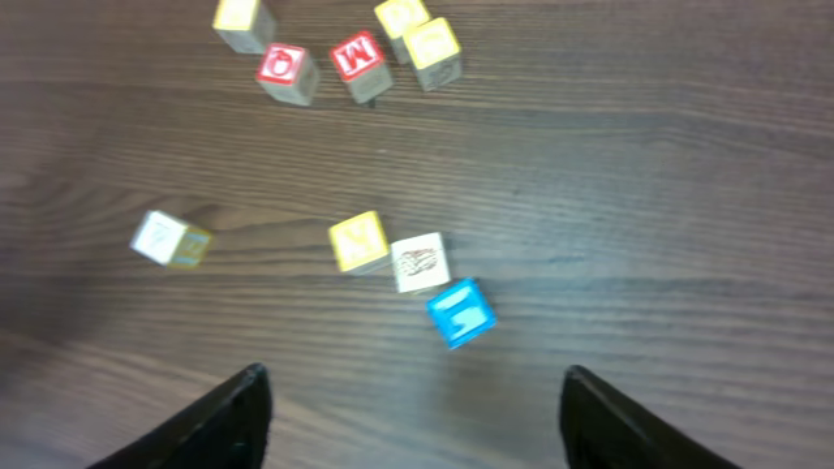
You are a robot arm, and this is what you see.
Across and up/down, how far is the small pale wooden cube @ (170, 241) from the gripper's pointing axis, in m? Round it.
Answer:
left 0.16 meters; down 0.05 meters
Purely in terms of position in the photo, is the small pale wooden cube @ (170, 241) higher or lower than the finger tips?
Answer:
higher
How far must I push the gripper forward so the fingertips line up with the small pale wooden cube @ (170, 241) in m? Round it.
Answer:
approx. 0.18 meters
